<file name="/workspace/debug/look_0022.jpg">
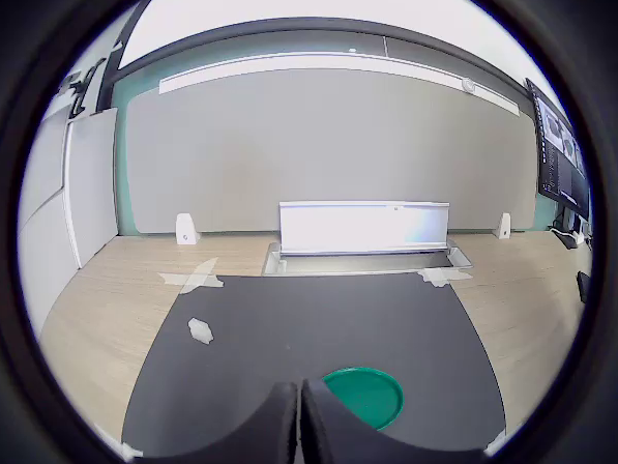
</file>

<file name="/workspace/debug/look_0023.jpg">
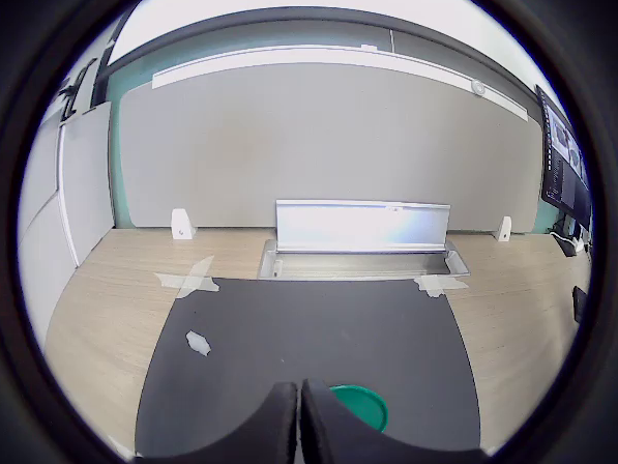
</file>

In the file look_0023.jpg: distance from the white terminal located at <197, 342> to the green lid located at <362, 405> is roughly 207 millimeters
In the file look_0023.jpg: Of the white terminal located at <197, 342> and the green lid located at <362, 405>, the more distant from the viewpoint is the white terminal.
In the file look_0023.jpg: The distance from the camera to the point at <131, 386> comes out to 219 millimeters.
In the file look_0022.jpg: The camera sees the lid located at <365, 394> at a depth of 220 millimeters.
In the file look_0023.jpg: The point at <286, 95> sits 404 millimeters from the camera.
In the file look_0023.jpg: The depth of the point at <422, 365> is 275 millimeters.
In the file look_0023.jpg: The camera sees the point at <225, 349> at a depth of 305 millimeters.
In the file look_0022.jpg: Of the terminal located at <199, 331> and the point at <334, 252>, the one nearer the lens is the terminal located at <199, 331>.
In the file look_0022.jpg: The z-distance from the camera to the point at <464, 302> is 333 millimeters.
